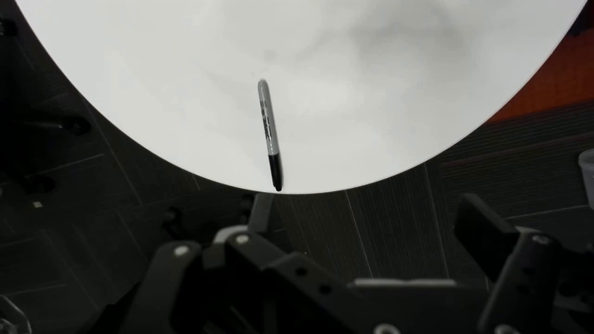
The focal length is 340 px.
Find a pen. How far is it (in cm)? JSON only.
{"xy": [262, 86], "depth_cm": 37.6}
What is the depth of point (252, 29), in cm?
36.0
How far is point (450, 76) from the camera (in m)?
0.35
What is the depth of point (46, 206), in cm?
152.6
